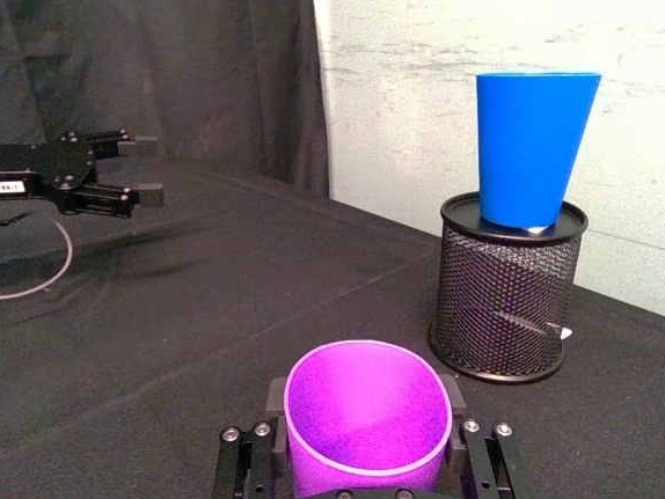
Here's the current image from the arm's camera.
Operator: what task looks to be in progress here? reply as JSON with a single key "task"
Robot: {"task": "picking up or moving a purple cup, possibly to stack it with the blue cup"}
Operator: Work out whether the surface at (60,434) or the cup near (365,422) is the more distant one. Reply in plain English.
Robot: Out of the surface at (60,434) and the cup near (365,422), the one further from the camera is the surface at (60,434).
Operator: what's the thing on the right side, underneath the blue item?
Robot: It's a black mesh container, upside down like a pen holder or small bin.
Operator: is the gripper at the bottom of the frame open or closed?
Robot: It's partly open, with its fingers on either side of a purple cup.
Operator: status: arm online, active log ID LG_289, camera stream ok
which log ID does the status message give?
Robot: The active log ID is LG_289.
